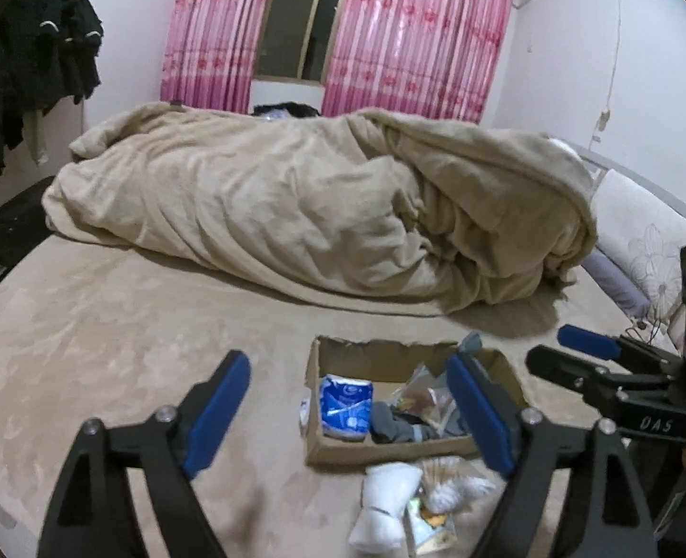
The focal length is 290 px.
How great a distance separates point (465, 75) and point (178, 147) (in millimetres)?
2754

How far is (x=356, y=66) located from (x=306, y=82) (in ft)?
1.577

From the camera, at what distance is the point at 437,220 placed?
0.458 metres

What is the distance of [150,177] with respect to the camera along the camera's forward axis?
0.408 metres

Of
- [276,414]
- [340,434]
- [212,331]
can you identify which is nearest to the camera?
[340,434]

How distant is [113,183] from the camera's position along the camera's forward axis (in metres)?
0.395

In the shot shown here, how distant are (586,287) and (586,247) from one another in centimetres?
50.4

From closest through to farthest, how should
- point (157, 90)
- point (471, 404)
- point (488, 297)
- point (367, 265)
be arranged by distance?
point (471, 404) → point (367, 265) → point (488, 297) → point (157, 90)

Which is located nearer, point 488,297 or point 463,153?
point 463,153

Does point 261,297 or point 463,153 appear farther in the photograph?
point 261,297

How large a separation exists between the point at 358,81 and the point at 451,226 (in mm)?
2372

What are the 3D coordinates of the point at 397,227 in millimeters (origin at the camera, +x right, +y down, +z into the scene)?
(81, -76, 424)

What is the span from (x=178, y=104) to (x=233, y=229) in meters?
0.525

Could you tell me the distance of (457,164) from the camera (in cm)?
37.5

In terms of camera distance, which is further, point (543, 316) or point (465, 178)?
point (543, 316)

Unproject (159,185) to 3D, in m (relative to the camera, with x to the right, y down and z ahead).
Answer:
(-0.314, -0.159, 0.408)

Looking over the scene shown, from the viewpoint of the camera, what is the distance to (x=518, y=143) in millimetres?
314

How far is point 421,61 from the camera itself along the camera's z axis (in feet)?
6.664

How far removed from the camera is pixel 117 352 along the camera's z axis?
0.282m

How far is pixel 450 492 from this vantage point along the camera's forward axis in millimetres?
190

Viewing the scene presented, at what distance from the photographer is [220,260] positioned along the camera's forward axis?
1.403 ft

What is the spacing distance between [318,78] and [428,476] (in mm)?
2908

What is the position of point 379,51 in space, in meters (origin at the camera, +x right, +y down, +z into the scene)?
(0.318, -1.997, 1.982)
